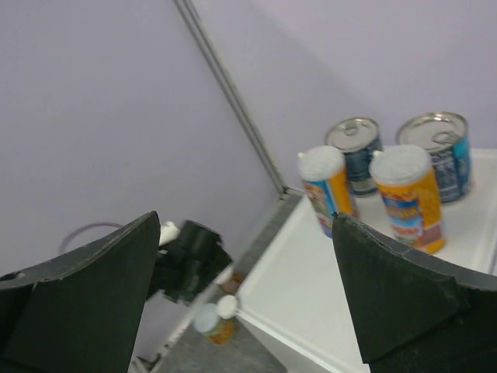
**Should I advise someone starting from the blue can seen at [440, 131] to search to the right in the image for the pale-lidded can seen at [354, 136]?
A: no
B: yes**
A

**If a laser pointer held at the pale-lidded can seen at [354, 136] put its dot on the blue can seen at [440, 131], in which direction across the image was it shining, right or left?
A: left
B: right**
B

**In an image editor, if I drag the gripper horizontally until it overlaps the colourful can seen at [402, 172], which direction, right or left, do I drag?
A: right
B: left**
A

